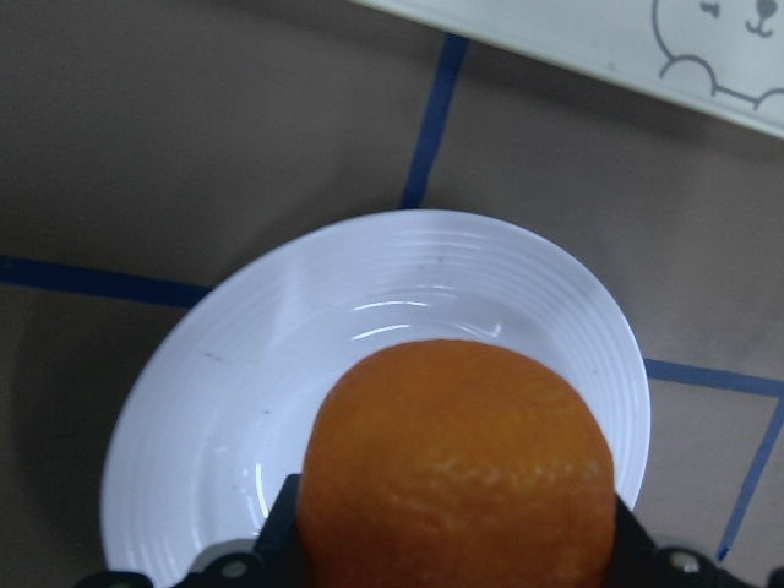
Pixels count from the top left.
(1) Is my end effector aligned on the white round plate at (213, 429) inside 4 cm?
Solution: No.
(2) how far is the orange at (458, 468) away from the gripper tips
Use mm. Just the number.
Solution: 45
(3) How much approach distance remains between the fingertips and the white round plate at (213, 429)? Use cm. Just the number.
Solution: 4.7
